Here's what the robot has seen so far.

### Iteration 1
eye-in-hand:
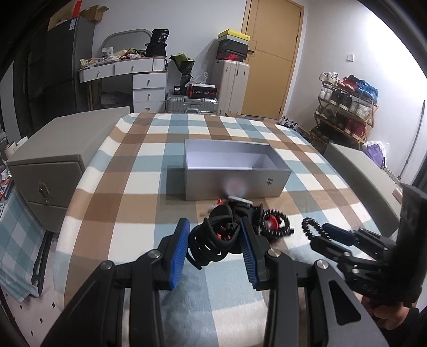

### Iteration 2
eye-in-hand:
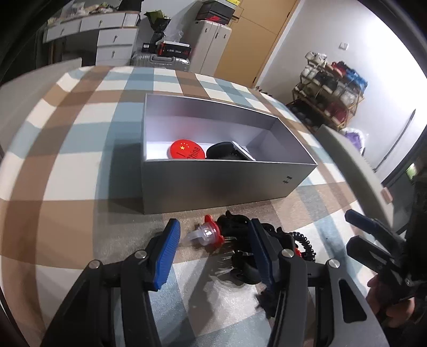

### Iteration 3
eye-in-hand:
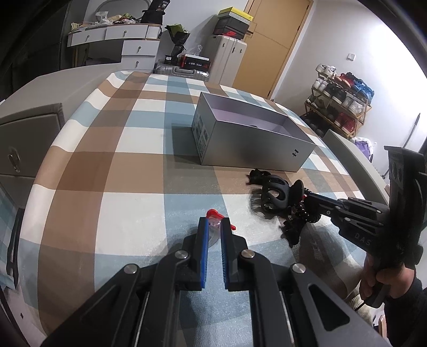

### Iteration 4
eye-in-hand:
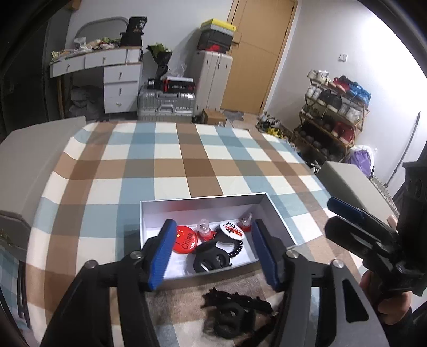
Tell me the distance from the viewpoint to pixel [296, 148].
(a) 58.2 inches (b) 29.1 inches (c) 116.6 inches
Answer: (a) 58.2 inches
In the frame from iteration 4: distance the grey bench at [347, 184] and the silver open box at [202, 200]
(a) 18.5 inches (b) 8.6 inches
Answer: (a) 18.5 inches
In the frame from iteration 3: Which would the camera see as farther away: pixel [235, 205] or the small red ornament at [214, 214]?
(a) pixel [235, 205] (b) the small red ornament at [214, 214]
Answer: (a) pixel [235, 205]
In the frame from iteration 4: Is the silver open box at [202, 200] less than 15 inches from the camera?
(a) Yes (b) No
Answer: (a) Yes
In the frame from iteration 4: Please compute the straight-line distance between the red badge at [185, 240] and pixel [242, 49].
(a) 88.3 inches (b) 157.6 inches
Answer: (a) 88.3 inches
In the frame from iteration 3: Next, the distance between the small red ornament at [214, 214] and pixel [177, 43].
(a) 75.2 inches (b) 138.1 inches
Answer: (a) 75.2 inches
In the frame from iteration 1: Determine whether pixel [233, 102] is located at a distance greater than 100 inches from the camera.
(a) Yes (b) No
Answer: (b) No
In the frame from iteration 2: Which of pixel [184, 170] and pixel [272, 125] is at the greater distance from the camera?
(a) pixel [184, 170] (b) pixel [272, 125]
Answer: (b) pixel [272, 125]
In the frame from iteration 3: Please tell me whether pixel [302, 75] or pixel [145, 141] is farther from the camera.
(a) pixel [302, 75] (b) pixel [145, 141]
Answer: (a) pixel [302, 75]
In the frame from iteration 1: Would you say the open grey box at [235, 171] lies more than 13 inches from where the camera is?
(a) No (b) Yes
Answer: (a) No
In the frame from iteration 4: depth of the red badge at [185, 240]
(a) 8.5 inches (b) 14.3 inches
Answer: (a) 8.5 inches
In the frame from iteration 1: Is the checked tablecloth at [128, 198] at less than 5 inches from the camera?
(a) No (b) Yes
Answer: (a) No
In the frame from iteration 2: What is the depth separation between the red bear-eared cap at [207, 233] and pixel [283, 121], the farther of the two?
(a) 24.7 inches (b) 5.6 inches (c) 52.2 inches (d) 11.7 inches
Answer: (d) 11.7 inches
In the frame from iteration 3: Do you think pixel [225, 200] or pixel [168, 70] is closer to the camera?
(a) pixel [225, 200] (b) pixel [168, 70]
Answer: (a) pixel [225, 200]
